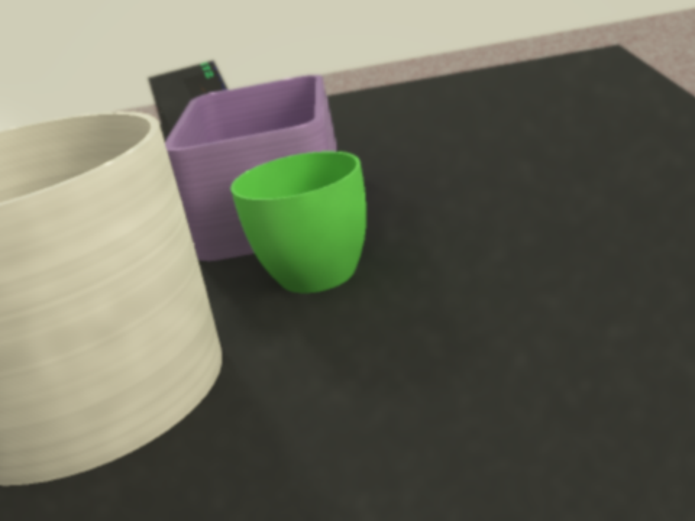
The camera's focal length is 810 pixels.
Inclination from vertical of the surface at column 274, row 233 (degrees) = 5
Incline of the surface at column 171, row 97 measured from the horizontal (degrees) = 45
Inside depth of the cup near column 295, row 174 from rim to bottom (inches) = 1.4
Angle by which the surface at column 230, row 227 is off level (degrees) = 90
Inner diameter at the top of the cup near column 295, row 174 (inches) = 1.8
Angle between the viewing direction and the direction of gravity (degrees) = 65
